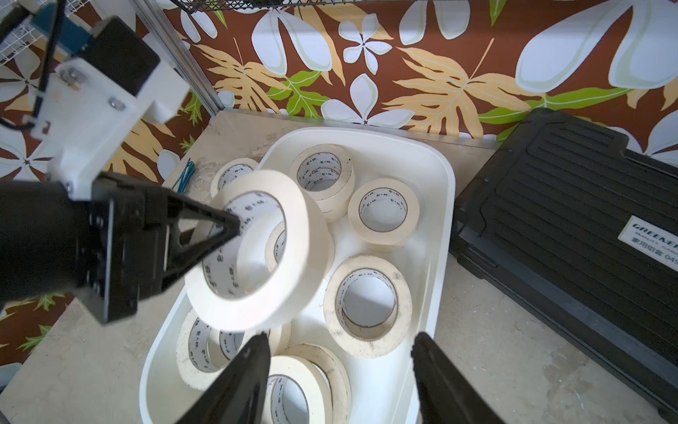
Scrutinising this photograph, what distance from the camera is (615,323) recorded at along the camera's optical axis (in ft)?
0.799

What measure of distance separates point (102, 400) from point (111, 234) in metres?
0.458

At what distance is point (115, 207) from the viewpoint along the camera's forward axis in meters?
0.118

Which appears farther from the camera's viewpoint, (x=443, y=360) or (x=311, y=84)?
(x=311, y=84)

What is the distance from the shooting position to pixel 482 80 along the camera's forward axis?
0.409 meters

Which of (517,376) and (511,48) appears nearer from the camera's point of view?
(517,376)

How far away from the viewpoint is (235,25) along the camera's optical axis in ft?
1.639

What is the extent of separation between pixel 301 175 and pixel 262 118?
0.299m

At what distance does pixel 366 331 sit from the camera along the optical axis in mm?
317

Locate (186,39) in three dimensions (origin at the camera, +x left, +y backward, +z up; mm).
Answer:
(369, -580, 391)

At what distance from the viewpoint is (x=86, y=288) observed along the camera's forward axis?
130 mm

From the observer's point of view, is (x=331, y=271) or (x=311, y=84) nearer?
(x=331, y=271)

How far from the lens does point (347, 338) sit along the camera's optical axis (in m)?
0.286

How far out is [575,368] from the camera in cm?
29.0

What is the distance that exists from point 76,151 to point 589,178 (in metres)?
0.514

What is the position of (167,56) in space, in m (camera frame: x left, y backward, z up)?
(0.421, -0.589, 0.358)

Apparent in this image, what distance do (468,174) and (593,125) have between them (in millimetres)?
172
